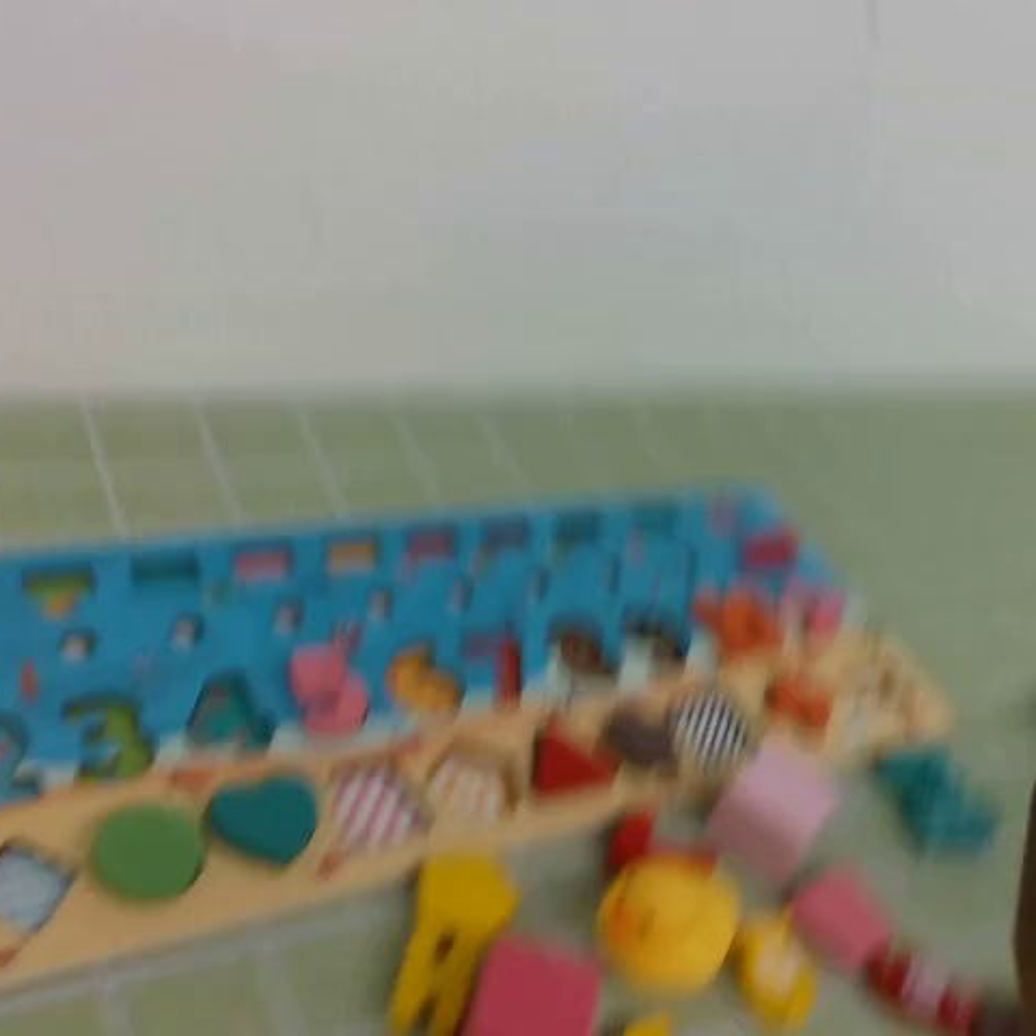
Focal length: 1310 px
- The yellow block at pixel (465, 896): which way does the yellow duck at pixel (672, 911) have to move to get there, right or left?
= left
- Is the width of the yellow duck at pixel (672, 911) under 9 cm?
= Yes.
